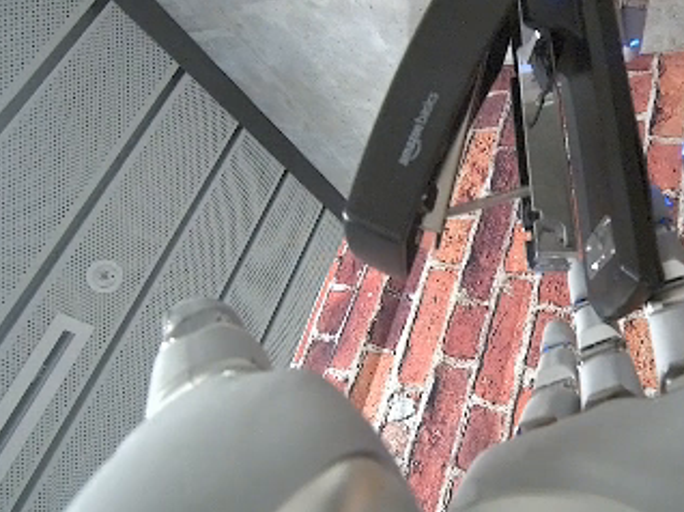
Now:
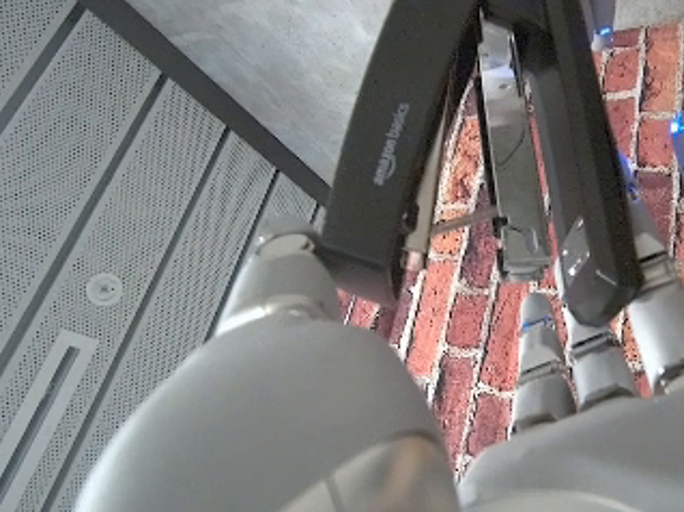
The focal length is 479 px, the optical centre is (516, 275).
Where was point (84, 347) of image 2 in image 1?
[80, 332]
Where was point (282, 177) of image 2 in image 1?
[290, 177]
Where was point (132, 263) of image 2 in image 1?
[134, 253]
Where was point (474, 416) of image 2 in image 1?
[465, 428]
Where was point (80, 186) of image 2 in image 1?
[89, 171]
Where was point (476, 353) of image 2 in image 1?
[472, 365]
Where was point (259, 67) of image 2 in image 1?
[275, 68]
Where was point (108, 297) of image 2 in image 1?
[108, 284]
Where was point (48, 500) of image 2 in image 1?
[29, 485]
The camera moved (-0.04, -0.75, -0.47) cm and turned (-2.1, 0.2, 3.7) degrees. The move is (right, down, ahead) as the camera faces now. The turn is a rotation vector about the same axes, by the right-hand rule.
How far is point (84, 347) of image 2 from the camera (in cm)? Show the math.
Match in image 1: (80, 332)
Lens distortion: small
Corrected for the turn = (80, 332) rotated by (2.1, -0.2, -3.7) degrees = (83, 342)
Parallax in y = 342 - 347 = -5 px, too small to triangulate
Depth by eye ≈ 110.4 cm
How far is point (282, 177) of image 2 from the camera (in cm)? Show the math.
Match in image 1: (290, 177)
Lens distortion: small, but non-square pixels can throw off triangulation
Depth by eye ≈ 158.9 cm
